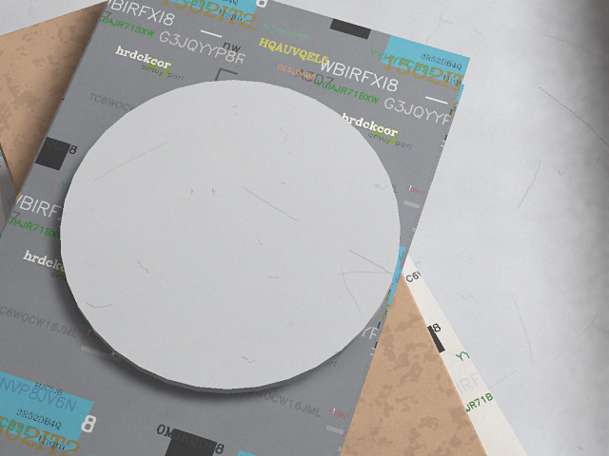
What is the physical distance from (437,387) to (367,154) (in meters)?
0.07

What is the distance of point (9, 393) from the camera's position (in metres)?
0.45

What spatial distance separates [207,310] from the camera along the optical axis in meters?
0.45

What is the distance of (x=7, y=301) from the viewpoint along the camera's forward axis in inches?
18.03

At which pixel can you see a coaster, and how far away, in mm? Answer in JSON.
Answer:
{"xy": [230, 237], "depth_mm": 463}

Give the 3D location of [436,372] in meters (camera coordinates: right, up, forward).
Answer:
(0.040, -0.044, 0.469)

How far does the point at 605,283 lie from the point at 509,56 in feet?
0.35

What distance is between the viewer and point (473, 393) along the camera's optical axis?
0.57 meters

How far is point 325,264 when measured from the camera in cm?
45.9

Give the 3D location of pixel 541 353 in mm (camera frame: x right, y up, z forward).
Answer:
(90, -48, 589)

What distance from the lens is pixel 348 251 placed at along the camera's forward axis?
1.514 ft

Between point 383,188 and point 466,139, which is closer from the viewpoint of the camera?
point 383,188

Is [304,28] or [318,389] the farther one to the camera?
[304,28]

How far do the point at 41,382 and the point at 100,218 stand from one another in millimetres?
52

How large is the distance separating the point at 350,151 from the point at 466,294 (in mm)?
142

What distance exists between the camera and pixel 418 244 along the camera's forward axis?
608 millimetres

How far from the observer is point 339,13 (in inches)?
25.64
